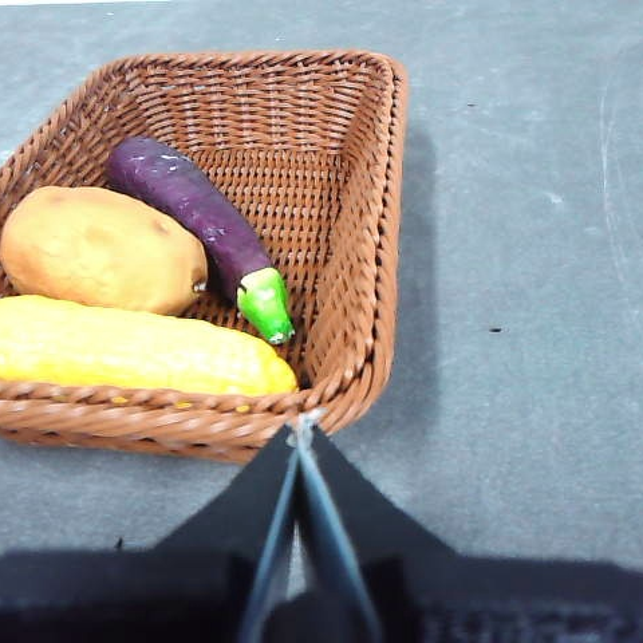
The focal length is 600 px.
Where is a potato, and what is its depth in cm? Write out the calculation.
Pixel: (91, 247)
Opposite edges: (1, 234), (206, 260)
Apparent size = √((206 − 1)² + (260 − 234)²) = 207 px
Actual size ≈ 8.5 cm
Distance = focal length × actual size ÷ apparent size = 600 × 8.5 ÷ 207 = 24.6 cm
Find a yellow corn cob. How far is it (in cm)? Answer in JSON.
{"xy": [35, 338], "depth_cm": 22.1}
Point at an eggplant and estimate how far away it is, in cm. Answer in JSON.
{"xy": [145, 168], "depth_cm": 30.5}
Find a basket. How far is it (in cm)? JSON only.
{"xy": [294, 133], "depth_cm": 39.3}
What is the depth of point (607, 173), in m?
0.374
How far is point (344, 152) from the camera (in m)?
0.386
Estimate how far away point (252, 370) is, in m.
0.214
